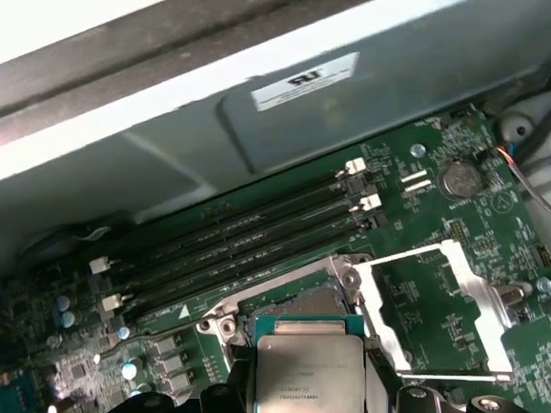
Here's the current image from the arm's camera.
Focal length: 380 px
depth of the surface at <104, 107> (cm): 6
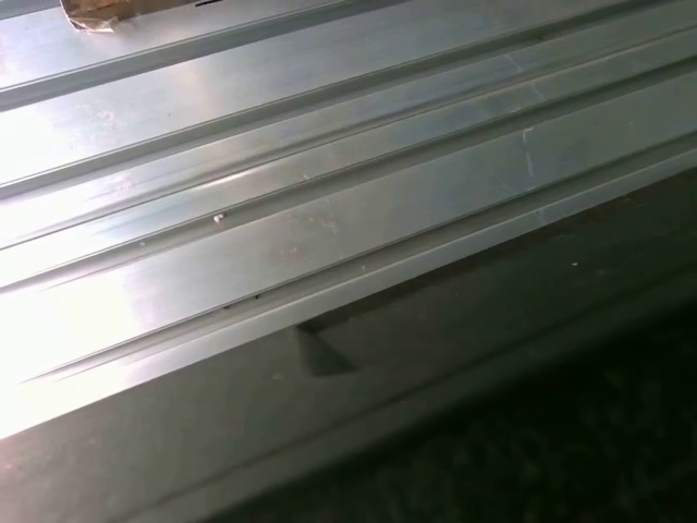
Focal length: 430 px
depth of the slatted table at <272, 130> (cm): 20
